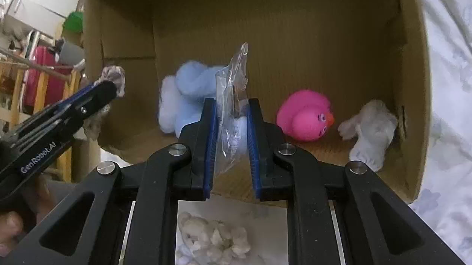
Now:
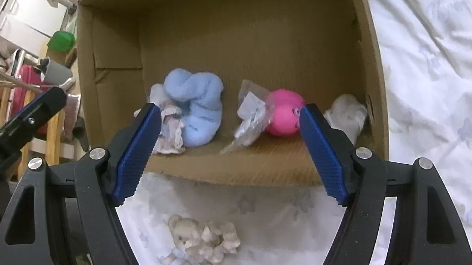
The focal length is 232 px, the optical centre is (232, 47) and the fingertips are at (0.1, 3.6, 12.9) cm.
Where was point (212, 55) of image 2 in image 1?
[231, 47]
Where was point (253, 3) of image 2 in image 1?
out of view
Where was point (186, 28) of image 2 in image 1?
[202, 16]
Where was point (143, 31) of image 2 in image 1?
[157, 17]
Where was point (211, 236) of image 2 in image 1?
[220, 239]
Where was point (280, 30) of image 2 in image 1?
[307, 23]
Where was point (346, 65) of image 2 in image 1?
[378, 68]
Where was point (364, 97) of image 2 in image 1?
[396, 107]
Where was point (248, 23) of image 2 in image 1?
[271, 14]
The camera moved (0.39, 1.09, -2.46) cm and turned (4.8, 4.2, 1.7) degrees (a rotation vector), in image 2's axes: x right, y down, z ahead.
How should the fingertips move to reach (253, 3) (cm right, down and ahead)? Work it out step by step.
Match in image 1: out of view, so can't triangulate
Depth by eye: about 24.4 cm
Right of the camera = (x - centre x) * depth / focal length = (253 - 232) * 24.4 / 232 = 2.2 cm
Down from the camera = (y - centre y) * depth / focal length = (3 - 47) * 24.4 / 232 = -4.6 cm
Offset = (right, down, depth) - fingertips = (2.2, -4.6, 24.4) - (0.1, 3.6, 12.9) = (2.1, -8.2, 11.5) cm
Between the fingers? no
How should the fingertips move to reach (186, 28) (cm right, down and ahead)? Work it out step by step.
Match in image 1: (202, 16)
Lens distortion: small
Corrected for the turn = (202, 16) rotated by (-4.8, -4.2, -1.7) degrees = (184, 37)
Shift in y = 37 - 28 = 9 px, too small to triangulate
Depth by eye: about 28.3 cm
Right of the camera = (x - centre x) * depth / focal length = (186 - 232) * 28.3 / 232 = -5.6 cm
Down from the camera = (y - centre y) * depth / focal length = (28 - 47) * 28.3 / 232 = -2.3 cm
Offset = (right, down, depth) - fingertips = (-5.6, -2.3, 28.3) - (0.1, 3.6, 12.9) = (-5.7, -5.9, 15.4) cm
Between the fingers? no
